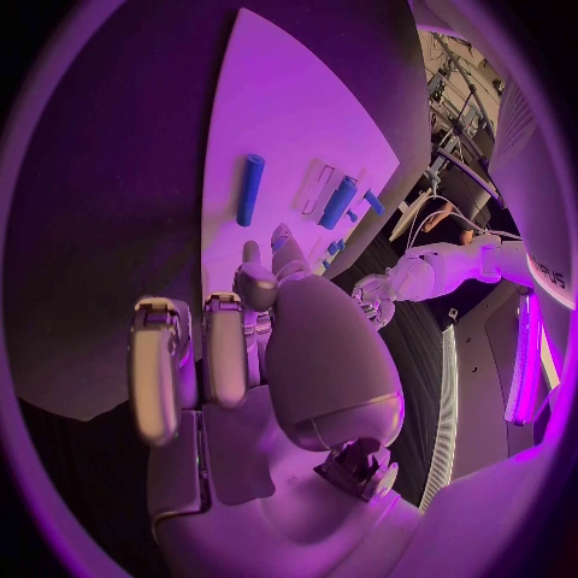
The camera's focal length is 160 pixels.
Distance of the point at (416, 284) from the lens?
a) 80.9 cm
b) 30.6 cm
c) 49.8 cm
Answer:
b) 30.6 cm
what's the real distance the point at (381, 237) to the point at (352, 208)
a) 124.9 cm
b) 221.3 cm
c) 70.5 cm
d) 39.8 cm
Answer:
b) 221.3 cm
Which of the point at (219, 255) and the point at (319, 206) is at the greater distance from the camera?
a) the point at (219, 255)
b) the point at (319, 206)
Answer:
b) the point at (319, 206)
